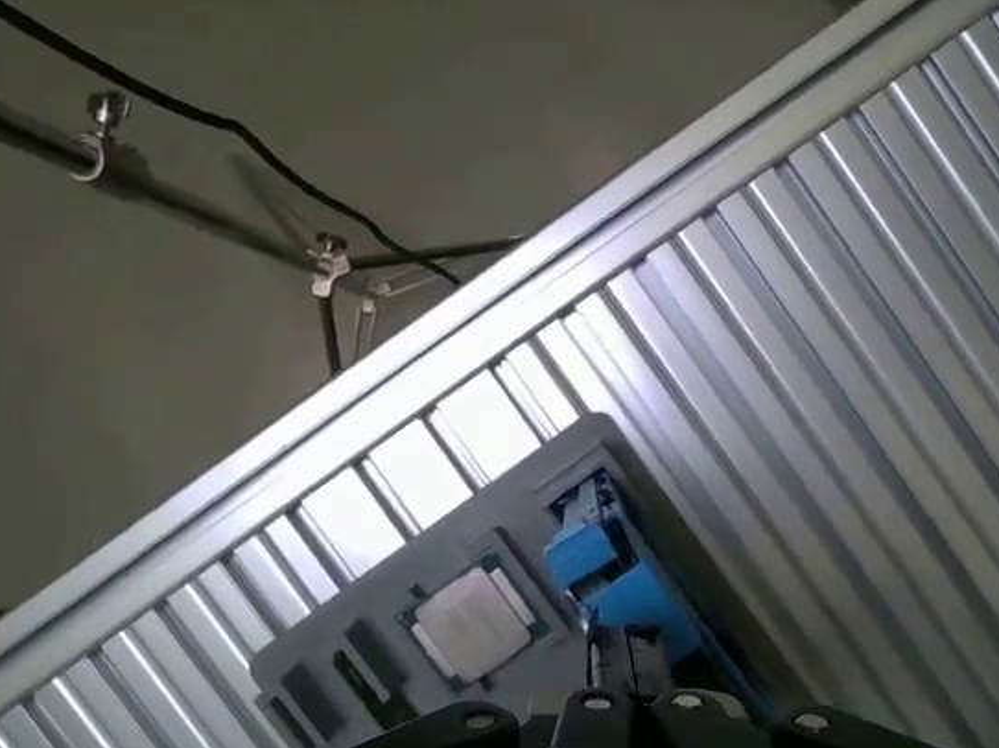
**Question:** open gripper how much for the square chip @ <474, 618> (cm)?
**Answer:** 4.7 cm

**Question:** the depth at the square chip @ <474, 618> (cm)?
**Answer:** I'd say 32.0 cm.

